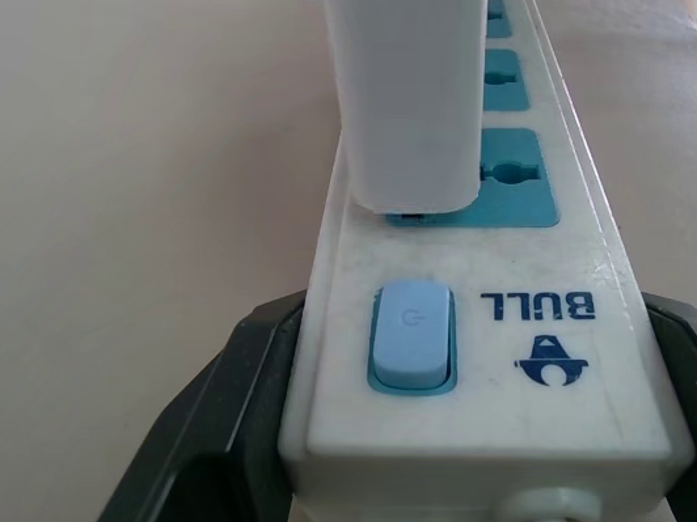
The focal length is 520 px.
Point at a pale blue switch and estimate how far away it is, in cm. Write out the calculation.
Location: (410, 349)
Edge pixels: (374, 334), (448, 334)
Apparent size = 448 - 374 = 74 px
Actual size ≈ 1.1 cm
Distance from the camera = focal length · actual size / apparent size = 520 · 1.1 / 74 = 7.7 cm
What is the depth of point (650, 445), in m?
0.07
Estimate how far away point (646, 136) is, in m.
0.17
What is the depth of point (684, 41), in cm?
21.7
